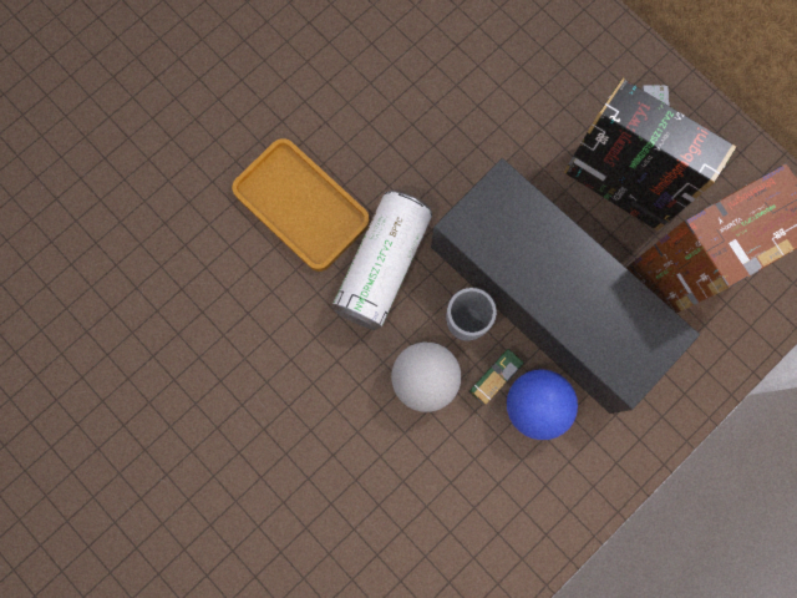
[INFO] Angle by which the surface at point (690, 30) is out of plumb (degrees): 0°
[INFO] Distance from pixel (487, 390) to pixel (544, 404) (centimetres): 6.5 cm
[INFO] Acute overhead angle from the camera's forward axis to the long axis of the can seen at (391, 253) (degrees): 25°
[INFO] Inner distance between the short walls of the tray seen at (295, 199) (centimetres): 12.4 cm
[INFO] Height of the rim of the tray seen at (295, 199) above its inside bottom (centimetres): 0.8 cm
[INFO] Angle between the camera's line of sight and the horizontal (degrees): 79°
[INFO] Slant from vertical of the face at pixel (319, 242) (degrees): 90°
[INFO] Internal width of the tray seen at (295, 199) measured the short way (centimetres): 7.3 cm
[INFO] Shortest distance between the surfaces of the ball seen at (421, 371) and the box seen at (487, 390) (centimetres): 1.2 cm
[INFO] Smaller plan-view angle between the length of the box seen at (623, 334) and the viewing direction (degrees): 45°
